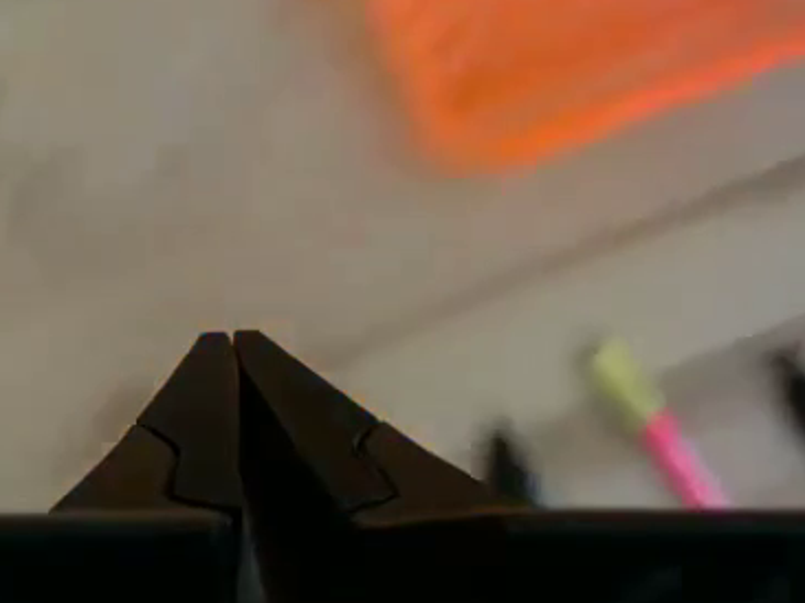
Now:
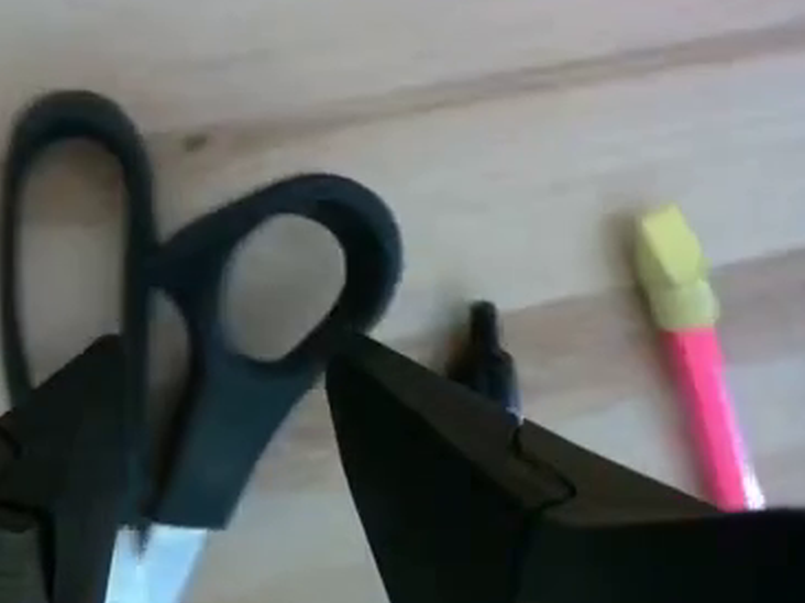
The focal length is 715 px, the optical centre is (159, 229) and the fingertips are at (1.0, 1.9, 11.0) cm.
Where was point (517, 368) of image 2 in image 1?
[538, 459]
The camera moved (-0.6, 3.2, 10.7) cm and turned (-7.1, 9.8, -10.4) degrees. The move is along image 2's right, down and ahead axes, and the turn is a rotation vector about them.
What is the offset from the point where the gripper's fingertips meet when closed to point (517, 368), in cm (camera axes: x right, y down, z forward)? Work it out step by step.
Match in image 1: (538, 459)
Lens distortion: small
Without the rotation = (538, 459) rotated by (7.1, -9.8, 10.4) degrees = (349, 400)
Shift in x = 349 - 517 = -168 px
Pixels from centre = 349 - 159 = 190 px
Depth = (focal length × move right - pixels from centre × move ahead) / shift = (715 × (-0.6) - 190 × 10.7) / (-168) = (-429 - 2033) / (-168) = -2462 / (-168) = 14.7 cm
Right of the camera = (x - centre x) × depth / focal length = (517 - 159) × 14.7 / 715 = 7.4 cm
Down from the camera = (y - centre y) × depth / focal length = (368 - 229) × 14.7 / 715 = 2.9 cm
Offset = (right, down, depth) - fingertips = (7.4, 2.9, 14.7) - (1.0, 1.9, 11.0) = (6.4, 1.0, 3.7) cm
Would closing now pinch that exact spot? no
